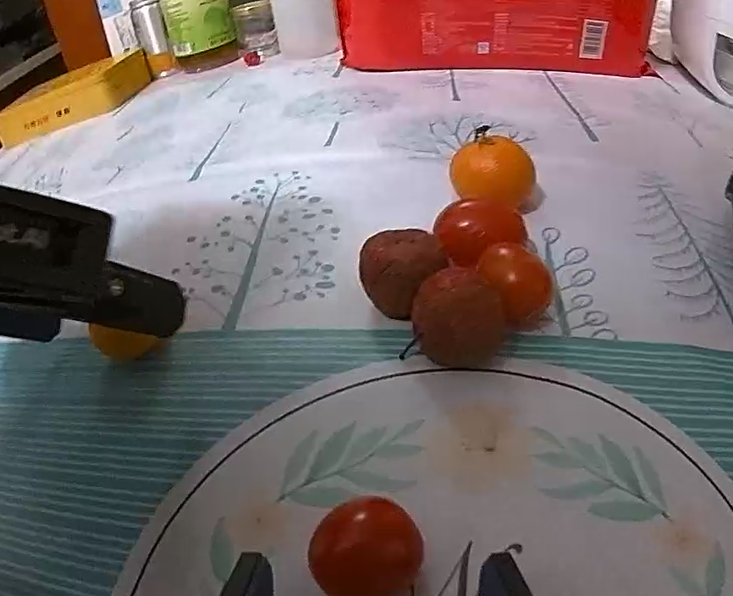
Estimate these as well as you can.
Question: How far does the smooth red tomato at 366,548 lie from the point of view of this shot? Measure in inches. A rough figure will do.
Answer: 4 in

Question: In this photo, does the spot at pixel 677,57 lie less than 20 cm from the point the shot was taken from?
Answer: no

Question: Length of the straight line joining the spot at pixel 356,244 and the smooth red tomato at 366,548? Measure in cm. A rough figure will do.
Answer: 15 cm

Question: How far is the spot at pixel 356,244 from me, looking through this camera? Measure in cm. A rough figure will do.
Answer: 23 cm

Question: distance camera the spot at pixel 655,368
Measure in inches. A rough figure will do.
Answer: 6 in

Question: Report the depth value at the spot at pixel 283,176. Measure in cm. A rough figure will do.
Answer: 29 cm

